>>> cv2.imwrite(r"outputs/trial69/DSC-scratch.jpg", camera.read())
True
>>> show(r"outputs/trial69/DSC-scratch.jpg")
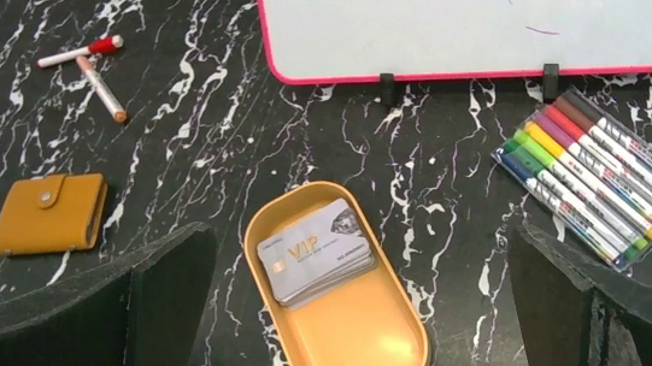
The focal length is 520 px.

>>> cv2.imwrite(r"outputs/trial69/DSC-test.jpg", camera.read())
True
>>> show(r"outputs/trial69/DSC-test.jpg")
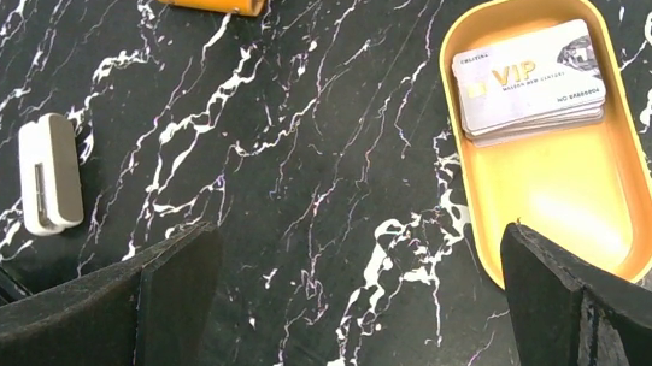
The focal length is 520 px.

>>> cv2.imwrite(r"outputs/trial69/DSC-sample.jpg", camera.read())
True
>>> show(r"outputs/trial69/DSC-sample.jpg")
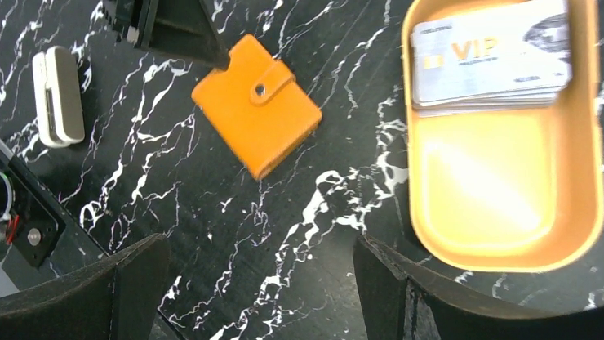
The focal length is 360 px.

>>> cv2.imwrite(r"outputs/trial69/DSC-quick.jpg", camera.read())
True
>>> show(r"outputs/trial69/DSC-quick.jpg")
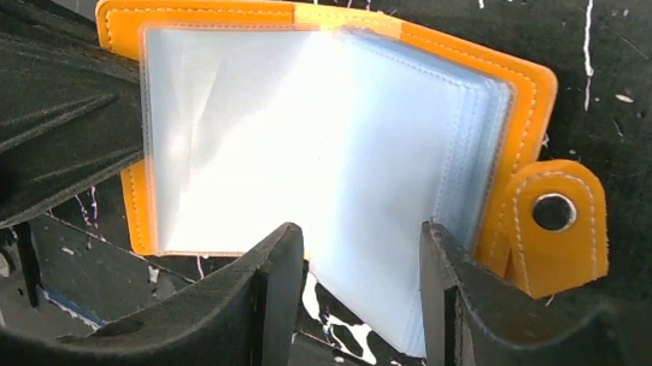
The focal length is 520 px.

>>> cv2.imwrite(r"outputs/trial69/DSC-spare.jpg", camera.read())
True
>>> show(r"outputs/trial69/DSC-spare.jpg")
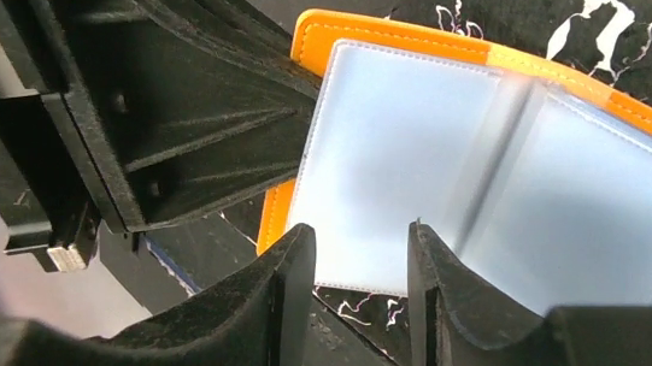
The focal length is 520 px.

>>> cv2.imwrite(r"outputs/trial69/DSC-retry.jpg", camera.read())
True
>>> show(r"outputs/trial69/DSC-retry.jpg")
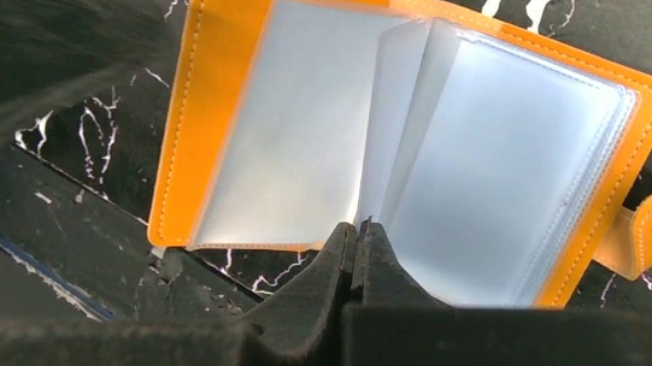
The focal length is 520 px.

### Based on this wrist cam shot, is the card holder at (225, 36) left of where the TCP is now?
yes

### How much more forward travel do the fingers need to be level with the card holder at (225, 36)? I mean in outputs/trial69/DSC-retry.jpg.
about 0.041 m

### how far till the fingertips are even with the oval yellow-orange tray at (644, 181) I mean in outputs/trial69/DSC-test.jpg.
about 0.098 m

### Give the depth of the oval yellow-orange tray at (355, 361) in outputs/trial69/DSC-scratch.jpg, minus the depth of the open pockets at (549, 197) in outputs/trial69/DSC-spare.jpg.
0.265 m

